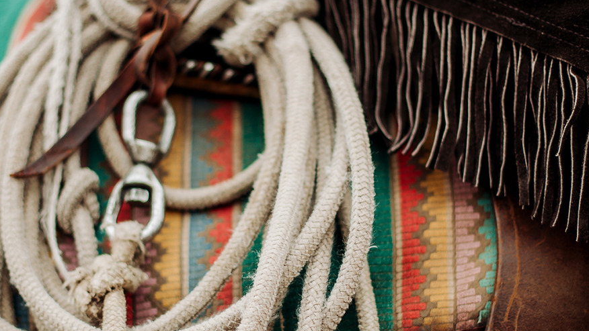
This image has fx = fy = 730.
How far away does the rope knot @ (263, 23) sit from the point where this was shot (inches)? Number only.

16.0

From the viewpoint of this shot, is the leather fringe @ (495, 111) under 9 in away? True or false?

false

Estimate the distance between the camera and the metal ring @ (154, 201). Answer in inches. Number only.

15.3

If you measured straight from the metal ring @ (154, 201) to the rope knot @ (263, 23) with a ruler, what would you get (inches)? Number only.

4.5

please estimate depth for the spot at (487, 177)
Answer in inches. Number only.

15.1

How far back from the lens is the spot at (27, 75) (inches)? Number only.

16.3

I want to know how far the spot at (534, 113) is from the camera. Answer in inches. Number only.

14.5

